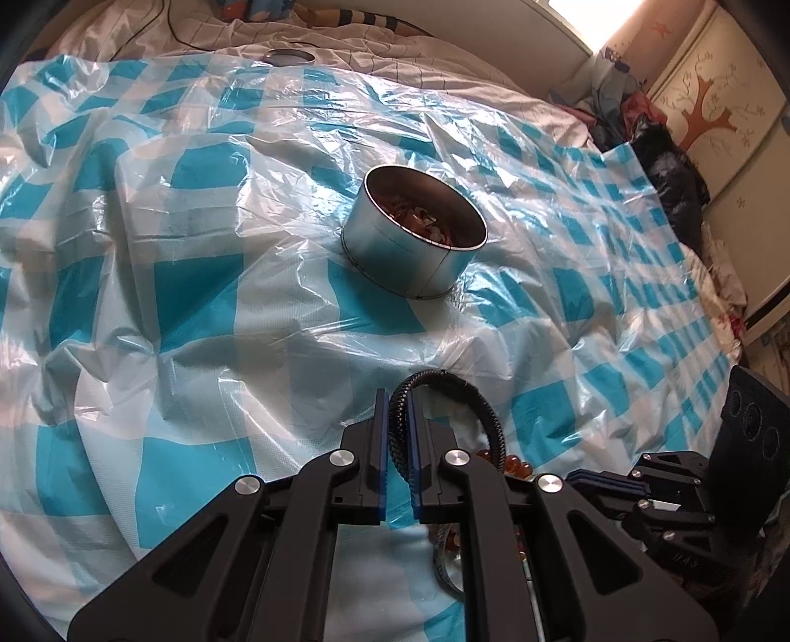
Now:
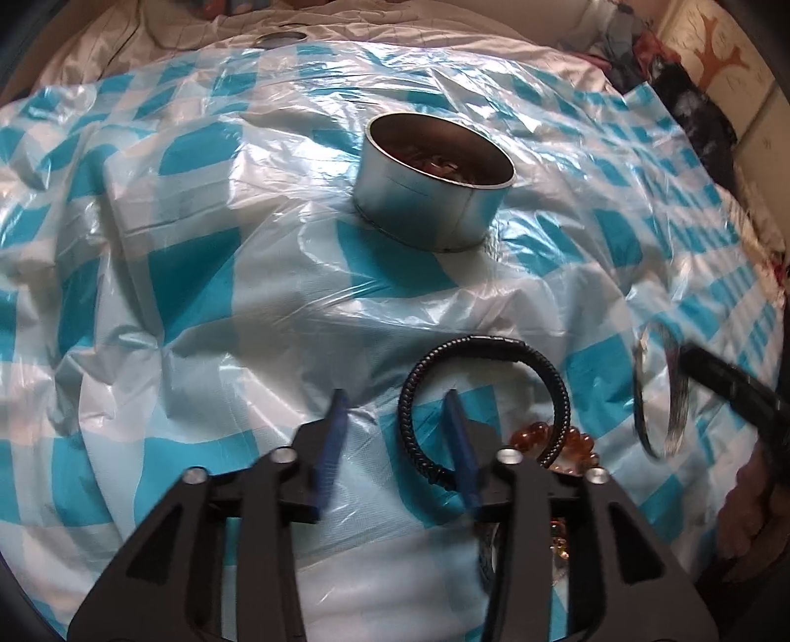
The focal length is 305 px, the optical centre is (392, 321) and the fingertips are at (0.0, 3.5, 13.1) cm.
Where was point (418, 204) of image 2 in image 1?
[400, 257]
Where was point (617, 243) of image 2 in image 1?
[571, 299]
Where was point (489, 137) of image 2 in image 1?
[468, 194]
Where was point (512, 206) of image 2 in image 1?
[480, 261]
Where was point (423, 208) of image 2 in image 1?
[404, 261]
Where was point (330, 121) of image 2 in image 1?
[328, 159]
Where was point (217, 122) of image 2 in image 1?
[226, 142]
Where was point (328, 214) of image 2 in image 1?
[321, 253]
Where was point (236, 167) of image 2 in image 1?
[243, 194]
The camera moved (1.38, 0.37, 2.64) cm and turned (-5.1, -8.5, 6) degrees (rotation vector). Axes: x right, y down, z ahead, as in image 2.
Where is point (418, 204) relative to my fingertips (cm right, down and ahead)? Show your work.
Match in image 1: (400, 257)
Lens distortion: small
Corrected for the turn = (400, 257) rotated by (5.1, 8.5, -6) degrees = (438, 224)
Parallax in x = 438 - 418 = 20 px
Pixels from centre = 438 - 392 = 46 px
Depth = (focal length * move right - pixels from centre * move ahead) / parallax = (305 * 1.38 - 46 * 2.64) / 20 = (420.9 - 121.44) / 20 = 299.46 / 20 = 15.0 cm
Right of the camera ~ 1.4 cm
Down from the camera ~ -6.1 cm
From the fingertips = (right, down, depth) - fingertips = (1.4, -6.1, 15.0) - (0.0, 3.5, 13.1) = (1.4, -9.6, 1.9) cm
Between the fingers? no
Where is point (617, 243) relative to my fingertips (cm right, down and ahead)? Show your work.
Match in image 1: (571, 299)
Lens distortion: too large to triangulate
Depth by eye ~ 20.7 cm
Right of the camera ~ 19.7 cm
Down from the camera ~ -6.9 cm
From the fingertips = (right, down, depth) - fingertips = (19.7, -6.9, 20.7) - (0.0, 3.5, 13.1) = (19.7, -10.4, 7.6) cm
Between the fingers? no
